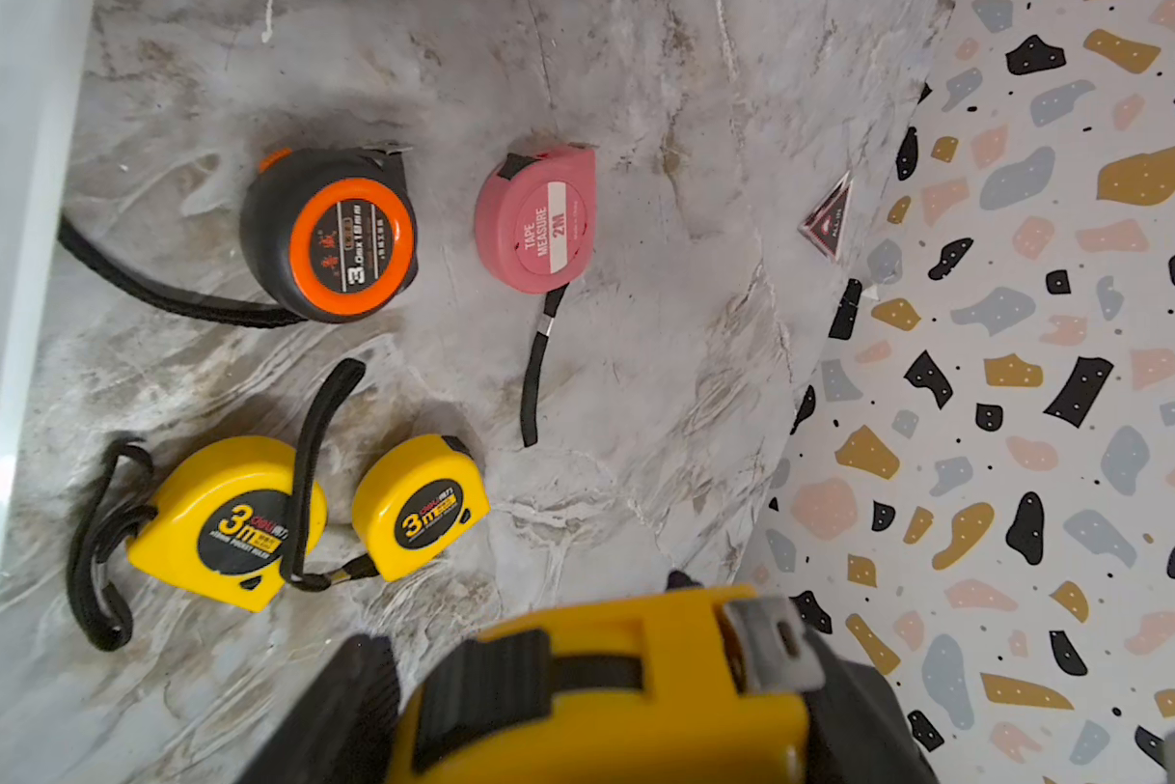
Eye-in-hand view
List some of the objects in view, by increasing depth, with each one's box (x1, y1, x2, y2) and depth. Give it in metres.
- orange black tape measure: [59, 149, 418, 328]; 0.212 m
- pink tape measure: [475, 147, 597, 447]; 0.285 m

